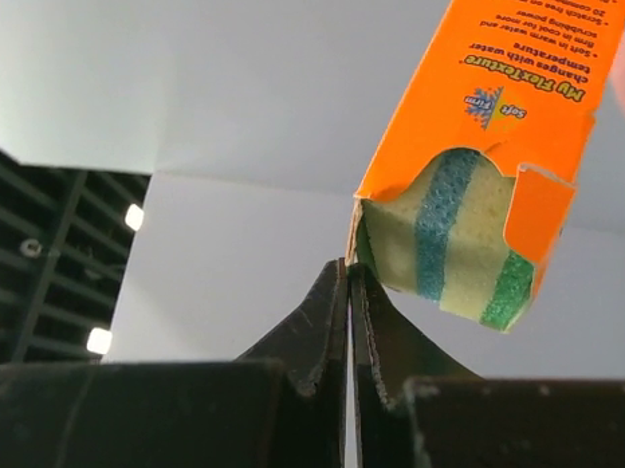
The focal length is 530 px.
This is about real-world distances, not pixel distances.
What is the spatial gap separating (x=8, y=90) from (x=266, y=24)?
0.452 metres

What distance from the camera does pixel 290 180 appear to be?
3.092ft

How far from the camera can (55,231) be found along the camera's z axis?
2.707 metres

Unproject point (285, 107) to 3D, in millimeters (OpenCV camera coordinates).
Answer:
(-36, -170, 711)

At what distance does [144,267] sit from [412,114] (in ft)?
2.902

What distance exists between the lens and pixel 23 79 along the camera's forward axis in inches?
29.55

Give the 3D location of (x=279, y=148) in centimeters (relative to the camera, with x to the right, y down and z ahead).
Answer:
(-5.0, -13.4, 82.6)

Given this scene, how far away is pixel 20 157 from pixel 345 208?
631 mm

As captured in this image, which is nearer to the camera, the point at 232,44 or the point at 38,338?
the point at 232,44

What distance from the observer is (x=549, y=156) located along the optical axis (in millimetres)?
118

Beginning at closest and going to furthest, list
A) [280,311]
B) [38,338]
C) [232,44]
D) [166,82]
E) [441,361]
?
[441,361] → [232,44] → [166,82] → [280,311] → [38,338]

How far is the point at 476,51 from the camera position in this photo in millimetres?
134

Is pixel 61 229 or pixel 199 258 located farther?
pixel 61 229

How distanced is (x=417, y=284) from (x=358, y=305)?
1.53 inches

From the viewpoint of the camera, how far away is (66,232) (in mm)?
2734

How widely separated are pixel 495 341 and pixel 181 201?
60.4 centimetres

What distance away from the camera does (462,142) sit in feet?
0.411

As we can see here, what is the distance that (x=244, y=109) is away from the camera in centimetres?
73.4

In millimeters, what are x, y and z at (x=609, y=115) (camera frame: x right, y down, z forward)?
(332, -132, 557)

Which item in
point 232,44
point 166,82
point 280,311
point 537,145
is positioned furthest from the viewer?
point 280,311

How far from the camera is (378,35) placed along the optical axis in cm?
54.1

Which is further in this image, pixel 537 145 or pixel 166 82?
pixel 166 82

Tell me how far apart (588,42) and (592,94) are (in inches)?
0.63
